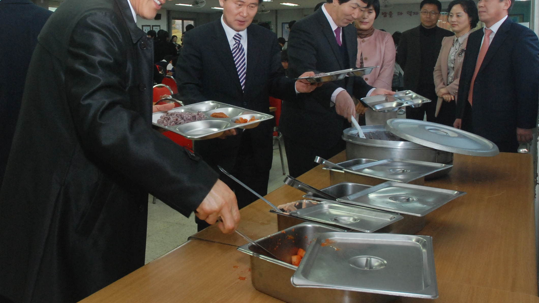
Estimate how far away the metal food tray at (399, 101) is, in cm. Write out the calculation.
Opposite edges: (360, 99), (430, 101)
Physical size: about 32.3 cm
Size in the image = sqrt((430 - 360)^2 + (101 - 99)^2) = 70 px
Focal length: about 460 px
Distance = focal length * physical size / size in the image = 460 * 32.3 / 70 = 212.3 cm
